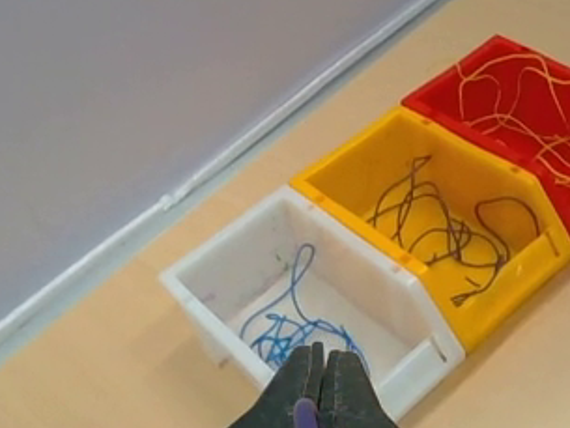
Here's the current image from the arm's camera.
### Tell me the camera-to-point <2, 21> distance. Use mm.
around 530 millimetres

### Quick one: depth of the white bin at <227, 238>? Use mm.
around 534 millimetres

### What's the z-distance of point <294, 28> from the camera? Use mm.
around 733 millimetres

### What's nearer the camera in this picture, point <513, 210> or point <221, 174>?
point <513, 210>

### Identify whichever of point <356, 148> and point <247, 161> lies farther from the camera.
point <247, 161>

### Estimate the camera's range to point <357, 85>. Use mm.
around 758 millimetres

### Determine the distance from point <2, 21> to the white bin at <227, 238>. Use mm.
around 211 millimetres

